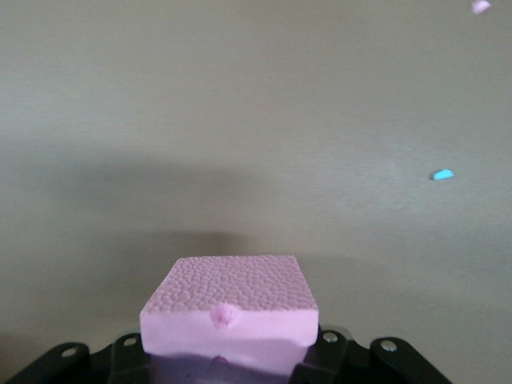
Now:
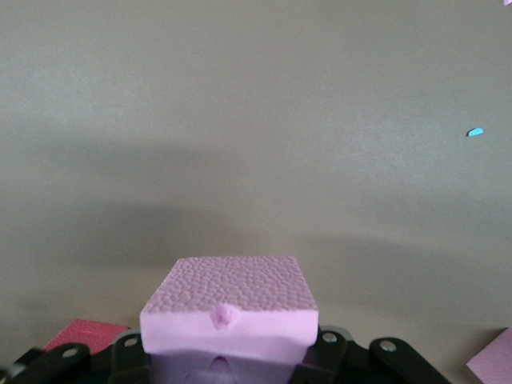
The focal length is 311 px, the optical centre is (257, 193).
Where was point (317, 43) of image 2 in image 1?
[221, 48]
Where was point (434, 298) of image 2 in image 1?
out of view
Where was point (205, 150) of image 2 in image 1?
[67, 185]
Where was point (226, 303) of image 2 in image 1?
moved
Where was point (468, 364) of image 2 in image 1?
out of view
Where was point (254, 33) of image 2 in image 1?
[137, 31]
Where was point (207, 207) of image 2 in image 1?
[68, 264]
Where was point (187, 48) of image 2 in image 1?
[47, 47]
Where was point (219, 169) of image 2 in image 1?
[86, 211]
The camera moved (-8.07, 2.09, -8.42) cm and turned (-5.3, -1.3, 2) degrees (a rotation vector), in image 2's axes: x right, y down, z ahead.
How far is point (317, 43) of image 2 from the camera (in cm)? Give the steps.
Match in image 1: (221, 48)
Lens distortion: small
Corrected for the turn = (221, 48) rotated by (5.3, 1.3, -2) degrees = (221, 13)
Disparity in x = 221 - 317 = -96 px
Pixels from centre = 221 - 257 = -36 px
Depth = (focal length * move right - pixels from centre * move ahead) / disparity = (311 * (-8.07) - (-36) * (-8.42)) / (-96) = (-2509.77 - 303.12) / (-96) = -2812.89 / (-96) = 29.3 cm
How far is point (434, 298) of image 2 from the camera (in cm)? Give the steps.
Match in image 1: out of view, so can't triangulate
Depth by eye: about 32.3 cm
